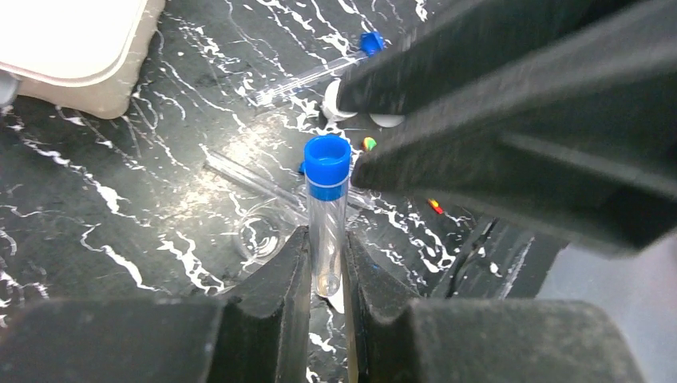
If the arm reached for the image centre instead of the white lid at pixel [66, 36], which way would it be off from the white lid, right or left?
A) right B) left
A)
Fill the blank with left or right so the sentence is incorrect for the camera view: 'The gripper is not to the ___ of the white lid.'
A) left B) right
B)
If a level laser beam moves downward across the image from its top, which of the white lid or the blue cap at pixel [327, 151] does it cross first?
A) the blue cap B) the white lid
B)
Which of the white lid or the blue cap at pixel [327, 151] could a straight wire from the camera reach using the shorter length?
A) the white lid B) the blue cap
B)
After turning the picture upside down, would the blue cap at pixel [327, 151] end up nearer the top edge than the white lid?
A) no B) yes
B)
